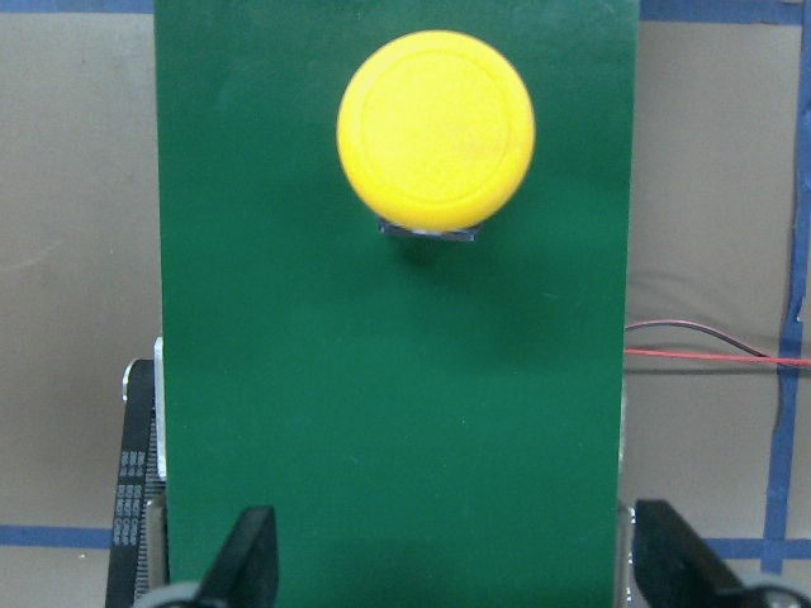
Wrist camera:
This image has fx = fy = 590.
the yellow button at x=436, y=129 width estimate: 4.4 centimeters
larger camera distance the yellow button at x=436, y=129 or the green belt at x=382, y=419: The green belt
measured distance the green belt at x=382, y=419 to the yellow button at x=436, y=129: 9.9 centimeters
